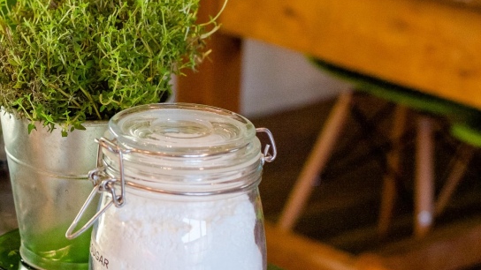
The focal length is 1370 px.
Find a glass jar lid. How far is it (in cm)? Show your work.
Pixel: (184, 149)
Edges: (106, 137), (262, 156)
Apparent size = sqrt((262 - 106)^2 + (156 - 137)^2) = 157 px
Physical size ≈ 9.2 cm
Distance from the camera = focal length * physical size / apparent size = 1370 * 9.2 / 157 = 80.3 cm
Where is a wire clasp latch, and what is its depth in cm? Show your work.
Pixel: (102, 187)
Edges: (72, 239), (118, 146)
Apparent size = sqrt((118 - 72)^2 + (239 - 146)^2) = 104 px
Physical size ≈ 6.2 cm
Distance from the camera = focal length * physical size / apparent size = 1370 * 6.2 / 104 = 81.7 cm
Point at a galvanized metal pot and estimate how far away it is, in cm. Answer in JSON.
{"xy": [51, 191], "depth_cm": 94.3}
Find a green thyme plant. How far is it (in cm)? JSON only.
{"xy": [89, 34], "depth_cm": 91.6}
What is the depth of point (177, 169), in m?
0.784
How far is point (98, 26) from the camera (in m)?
0.903
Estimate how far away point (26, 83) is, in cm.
91.2
